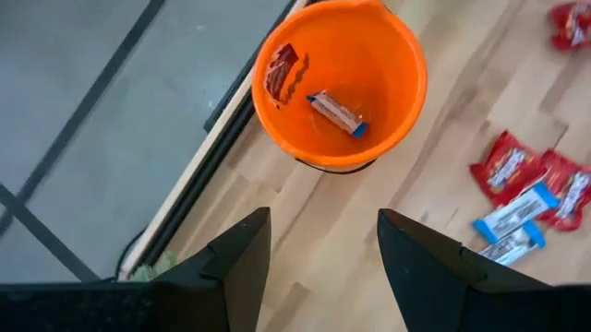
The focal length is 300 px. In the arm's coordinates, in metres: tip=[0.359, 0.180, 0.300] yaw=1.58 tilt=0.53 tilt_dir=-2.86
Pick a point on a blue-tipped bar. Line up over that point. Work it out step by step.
Blue-tipped bar: at (337, 113)
Where the gripper would land: (342, 218)
Error right in the image: about -0.002 m
Error up in the image: about 0.136 m
Image right, in the arm's axes = (cos(yaw), sin(yaw)) = (cos(1.58), sin(1.58)) = (-0.009, 1.000)
Image up, in the arm's axes = (-sin(yaw), cos(yaw)) = (-1.000, -0.009)
Move = error right * image right + error up * image up = -0.002 * (-0.009, 1.000) + 0.136 * (-1.000, -0.009) = (-0.136, -0.003) m
New position = tip + move = (0.359, 0.180) + (-0.136, -0.003) = (0.223, 0.177) m
Distance to move = sqrt((-0.136)^2 + (-0.003)^2) = 0.136 m
Lined up already (within 0.02 m)? 0.136 >= 0.02, so no
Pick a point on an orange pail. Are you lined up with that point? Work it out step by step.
Orange pail: at (341, 84)
Where the gripper would land: (342, 218)
Error right in the image: about 0.005 m
Error up in the image: about 0.179 m
Image right, in the arm's axes = (cos(yaw), sin(yaw)) = (cos(1.58), sin(1.58)) = (-0.009, 1.000)
Image up, in the arm's axes = (-sin(yaw), cos(yaw)) = (-1.000, -0.009)
Move = error right * image right + error up * image up = 0.005 * (-0.009, 1.000) + 0.179 * (-1.000, -0.009) = (-0.179, 0.003) m
New position = tip + move = (0.359, 0.180) + (-0.179, 0.003) = (0.180, 0.183) m
Distance to move = sqrt((-0.179)^2 + 0.003^2) = 0.179 m
Lined up (within 0.02 m)? 0.179 >= 0.02, so no
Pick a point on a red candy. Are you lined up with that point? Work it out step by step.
Red candy: at (282, 68)
Where the gripper would land: (342, 218)
Error right in the image: about -0.060 m
Error up in the image: about 0.169 m
Image right, in the arm's axes = (cos(yaw), sin(yaw)) = (cos(1.58), sin(1.58)) = (-0.009, 1.000)
Image up, in the arm's axes = (-sin(yaw), cos(yaw)) = (-1.000, -0.009)
Move = error right * image right + error up * image up = -0.060 * (-0.009, 1.000) + 0.169 * (-1.000, -0.009) = (-0.168, -0.062) m
New position = tip + move = (0.359, 0.180) + (-0.168, -0.062) = (0.191, 0.118) m
Distance to move = sqrt((-0.168)^2 + (-0.062)^2) = 0.179 m
Lined up (within 0.02 m)? 0.179 >= 0.02, so no
